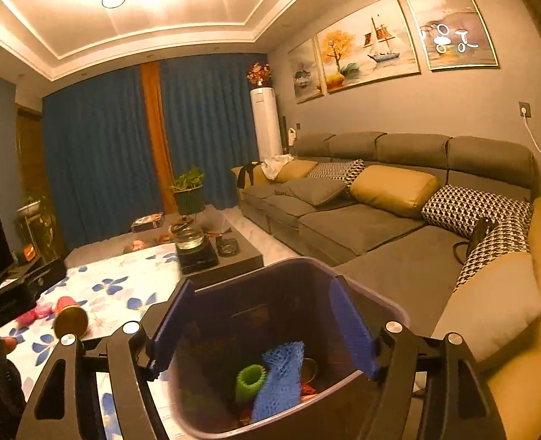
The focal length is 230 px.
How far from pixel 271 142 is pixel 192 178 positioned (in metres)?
1.96

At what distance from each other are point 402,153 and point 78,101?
3.84 meters

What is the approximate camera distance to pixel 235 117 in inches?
123.47

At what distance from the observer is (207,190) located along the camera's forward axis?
3.25m

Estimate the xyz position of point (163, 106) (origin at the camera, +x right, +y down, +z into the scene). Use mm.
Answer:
(-1450, -1573, 2677)

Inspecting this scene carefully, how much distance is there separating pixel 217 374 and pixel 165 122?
10.547ft

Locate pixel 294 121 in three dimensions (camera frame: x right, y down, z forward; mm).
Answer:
(339, -1349, 3001)

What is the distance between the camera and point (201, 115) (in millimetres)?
2935

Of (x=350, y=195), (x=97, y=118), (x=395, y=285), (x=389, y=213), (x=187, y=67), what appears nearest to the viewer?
(x=395, y=285)

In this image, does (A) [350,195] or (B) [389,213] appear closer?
(B) [389,213]

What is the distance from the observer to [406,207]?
118.6 centimetres

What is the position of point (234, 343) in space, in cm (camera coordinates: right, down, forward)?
(-5.4, 19.2, 32.1)

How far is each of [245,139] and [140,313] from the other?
3.25m

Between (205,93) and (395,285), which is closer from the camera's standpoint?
(395,285)

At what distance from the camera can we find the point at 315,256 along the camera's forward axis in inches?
55.83

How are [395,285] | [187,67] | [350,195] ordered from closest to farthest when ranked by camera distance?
[395,285]
[350,195]
[187,67]

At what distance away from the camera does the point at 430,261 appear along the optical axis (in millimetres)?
736

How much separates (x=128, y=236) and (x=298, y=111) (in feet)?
9.23

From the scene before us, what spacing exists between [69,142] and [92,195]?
2.811ft

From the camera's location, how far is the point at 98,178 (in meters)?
2.51

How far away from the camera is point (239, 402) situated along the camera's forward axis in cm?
28.8

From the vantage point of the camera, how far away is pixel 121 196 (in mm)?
2723
